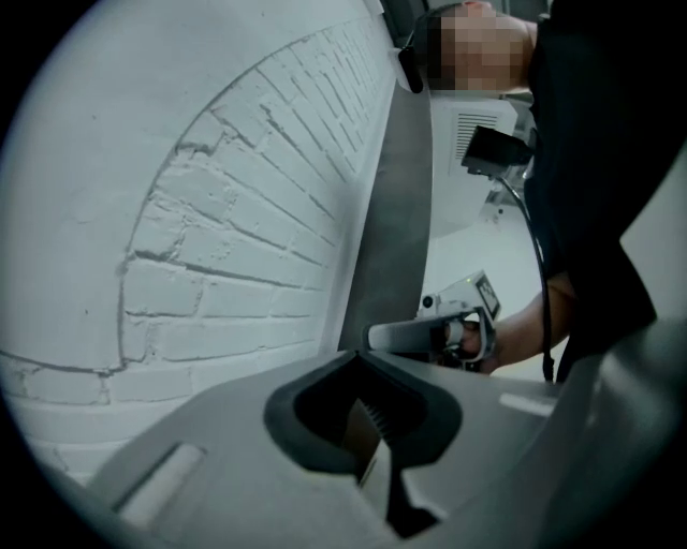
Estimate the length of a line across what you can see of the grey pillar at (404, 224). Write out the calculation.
Actual size ~ 20.4 cm
Edge pixels: (367, 216), (429, 230)
Size in the image = sqrt((429 - 367)**2 + (230 - 216)**2) = 64 px
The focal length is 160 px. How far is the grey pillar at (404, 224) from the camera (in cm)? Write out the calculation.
Depth = focal length * actual size / size in the image = 160 * 20.4 / 64 = 51.0 cm
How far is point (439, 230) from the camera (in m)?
3.274
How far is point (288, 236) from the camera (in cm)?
29.2
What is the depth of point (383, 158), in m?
0.563
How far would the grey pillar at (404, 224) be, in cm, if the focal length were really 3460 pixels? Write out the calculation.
Depth = focal length * actual size / size in the image = 3460 * 20.4 / 64 = 1102.9 cm
